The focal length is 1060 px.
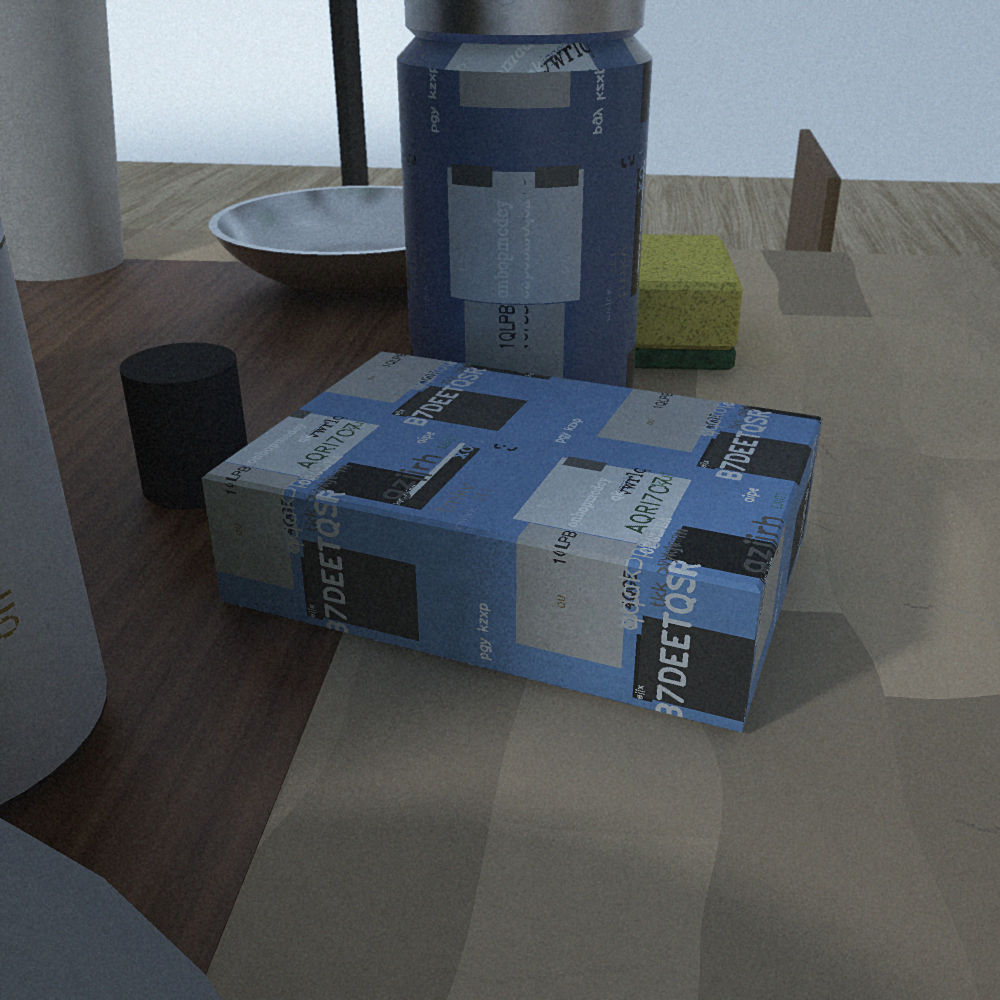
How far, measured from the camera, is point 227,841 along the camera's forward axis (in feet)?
0.511

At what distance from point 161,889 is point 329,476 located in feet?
0.253

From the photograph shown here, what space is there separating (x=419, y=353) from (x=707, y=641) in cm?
12.8

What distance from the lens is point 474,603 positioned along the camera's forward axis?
0.185 m

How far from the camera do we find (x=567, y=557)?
173 mm

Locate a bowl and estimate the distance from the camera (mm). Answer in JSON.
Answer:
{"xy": [321, 231], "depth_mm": 432}

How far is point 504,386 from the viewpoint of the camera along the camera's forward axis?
0.233 m

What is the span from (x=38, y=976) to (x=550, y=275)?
18.7 centimetres

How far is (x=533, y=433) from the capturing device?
0.211m

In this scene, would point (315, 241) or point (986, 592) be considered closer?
point (986, 592)

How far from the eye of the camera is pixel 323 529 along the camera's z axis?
0.625 feet

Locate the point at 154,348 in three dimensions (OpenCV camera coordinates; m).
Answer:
(-0.081, -0.036, 0.248)

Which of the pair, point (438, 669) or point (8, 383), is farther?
point (438, 669)

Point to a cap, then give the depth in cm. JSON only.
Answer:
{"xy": [182, 417], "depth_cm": 23.3}

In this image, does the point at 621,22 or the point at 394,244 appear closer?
the point at 621,22

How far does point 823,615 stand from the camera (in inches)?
8.13

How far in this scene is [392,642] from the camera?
0.645ft

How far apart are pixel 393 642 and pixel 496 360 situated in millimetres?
85

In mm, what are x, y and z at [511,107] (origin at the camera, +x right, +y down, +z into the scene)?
(2, -84, 226)
